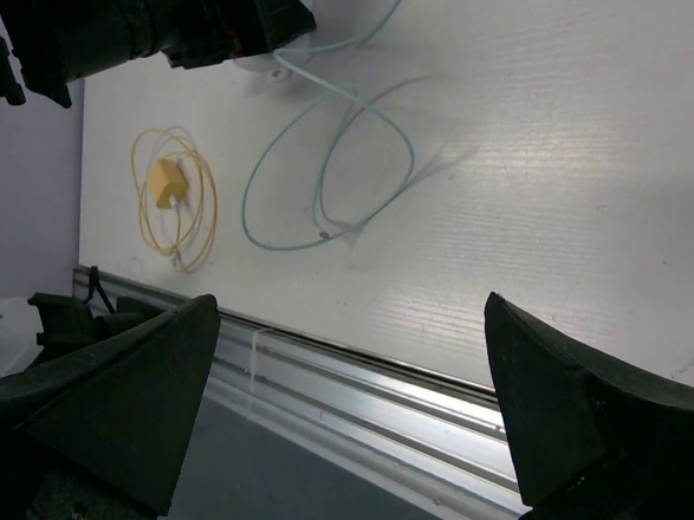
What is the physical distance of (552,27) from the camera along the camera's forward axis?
0.268 meters

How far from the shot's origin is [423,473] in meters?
0.336

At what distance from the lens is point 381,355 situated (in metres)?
0.362

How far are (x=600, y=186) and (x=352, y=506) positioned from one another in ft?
1.010

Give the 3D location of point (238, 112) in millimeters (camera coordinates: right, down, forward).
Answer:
(-113, -154, 484)

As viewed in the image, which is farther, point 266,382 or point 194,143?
point 194,143

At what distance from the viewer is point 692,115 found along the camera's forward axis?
22.3 centimetres

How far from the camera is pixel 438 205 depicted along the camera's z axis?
1.063 feet

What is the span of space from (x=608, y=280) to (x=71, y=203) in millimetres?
820

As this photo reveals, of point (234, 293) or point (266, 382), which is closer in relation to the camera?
point (266, 382)

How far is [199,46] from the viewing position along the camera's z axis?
350 millimetres

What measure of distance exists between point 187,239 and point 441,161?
0.349 metres

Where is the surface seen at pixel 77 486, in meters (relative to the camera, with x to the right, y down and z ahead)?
(-0.046, 0.039, 0.082)

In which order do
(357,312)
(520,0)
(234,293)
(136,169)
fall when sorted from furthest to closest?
(136,169)
(234,293)
(357,312)
(520,0)

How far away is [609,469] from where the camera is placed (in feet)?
0.231

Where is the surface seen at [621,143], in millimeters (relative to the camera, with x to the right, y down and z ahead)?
(150, -64, 245)

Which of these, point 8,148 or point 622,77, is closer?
point 622,77

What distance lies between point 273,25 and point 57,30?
0.144 meters

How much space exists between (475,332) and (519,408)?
7.87 inches

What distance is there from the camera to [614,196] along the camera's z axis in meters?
0.248

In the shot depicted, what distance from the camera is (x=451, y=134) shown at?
12.45 inches

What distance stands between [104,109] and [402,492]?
0.689 m

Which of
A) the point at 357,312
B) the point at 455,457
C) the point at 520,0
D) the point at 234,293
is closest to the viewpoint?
the point at 520,0
